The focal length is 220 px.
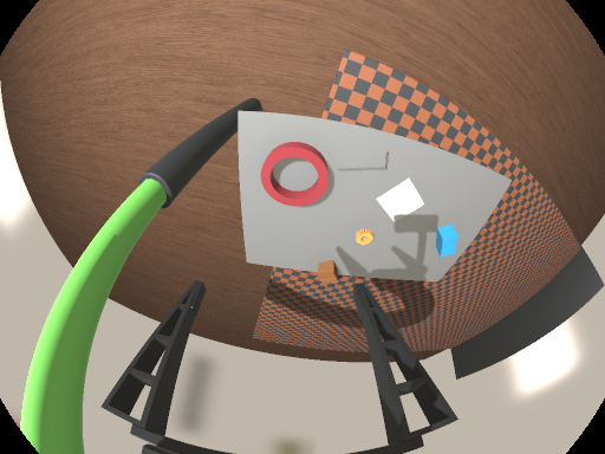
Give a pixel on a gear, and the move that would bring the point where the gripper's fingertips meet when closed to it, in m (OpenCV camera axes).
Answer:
(362,239), offset (0.139, -0.015, 0.297)

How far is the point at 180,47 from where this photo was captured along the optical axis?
27.75 inches

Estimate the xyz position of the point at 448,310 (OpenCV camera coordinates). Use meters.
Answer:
(0.582, 0.332, 0.682)

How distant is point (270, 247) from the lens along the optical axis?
479 mm

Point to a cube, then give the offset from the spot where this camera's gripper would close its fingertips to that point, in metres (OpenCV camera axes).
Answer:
[327,272], offset (0.073, 0.061, 0.336)

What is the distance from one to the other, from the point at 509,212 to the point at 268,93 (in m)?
1.059

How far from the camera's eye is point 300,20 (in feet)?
2.125

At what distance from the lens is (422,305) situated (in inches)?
25.41

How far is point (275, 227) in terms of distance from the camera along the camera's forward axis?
43.6cm

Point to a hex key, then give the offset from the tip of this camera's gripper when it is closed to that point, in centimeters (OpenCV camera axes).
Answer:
(369, 167), offset (12.4, -13.7, 19.2)

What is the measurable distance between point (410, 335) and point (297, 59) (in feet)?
4.576

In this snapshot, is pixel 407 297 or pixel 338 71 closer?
pixel 338 71

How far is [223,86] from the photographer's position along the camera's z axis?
34.49 inches

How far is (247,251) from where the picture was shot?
493 mm

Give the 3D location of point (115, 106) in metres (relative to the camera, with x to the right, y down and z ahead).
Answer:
(-1.224, -0.784, 0.876)

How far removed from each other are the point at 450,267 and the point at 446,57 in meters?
1.000

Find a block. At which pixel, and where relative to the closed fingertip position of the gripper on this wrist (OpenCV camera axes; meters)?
[446,240], offset (0.315, -0.012, 0.244)

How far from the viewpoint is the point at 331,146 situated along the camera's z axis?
31.3 centimetres

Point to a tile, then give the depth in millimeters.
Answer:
[401,200], 366 millimeters

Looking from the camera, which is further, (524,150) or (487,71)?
(524,150)

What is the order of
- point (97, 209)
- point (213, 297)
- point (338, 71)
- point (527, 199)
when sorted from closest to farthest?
point (338, 71)
point (527, 199)
point (97, 209)
point (213, 297)

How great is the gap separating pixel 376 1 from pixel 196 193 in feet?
4.994
